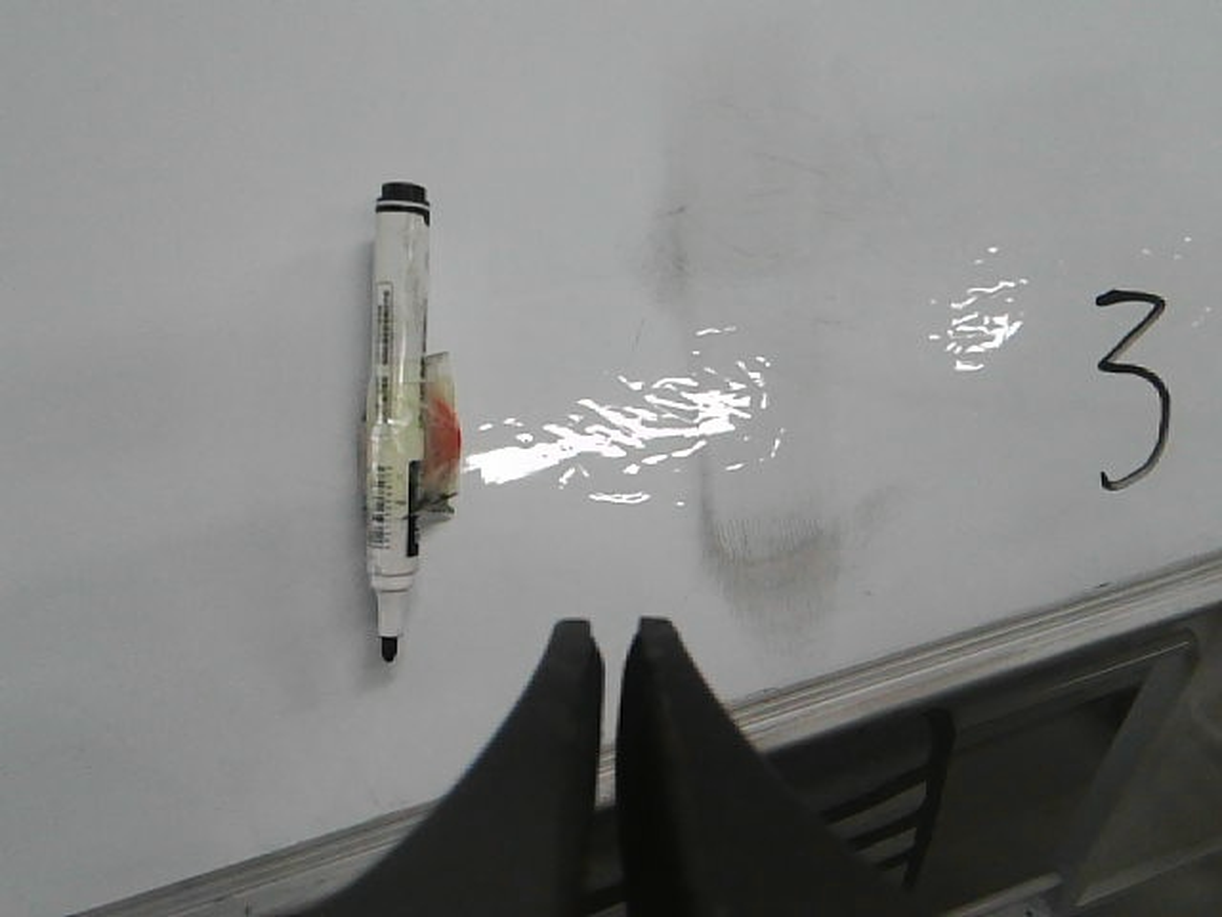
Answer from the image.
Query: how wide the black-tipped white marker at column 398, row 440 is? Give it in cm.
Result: Around 1.6 cm.
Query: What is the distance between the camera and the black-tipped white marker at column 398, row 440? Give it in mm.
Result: Around 269 mm.
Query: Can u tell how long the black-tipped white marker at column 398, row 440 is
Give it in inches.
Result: Around 5.4 in.
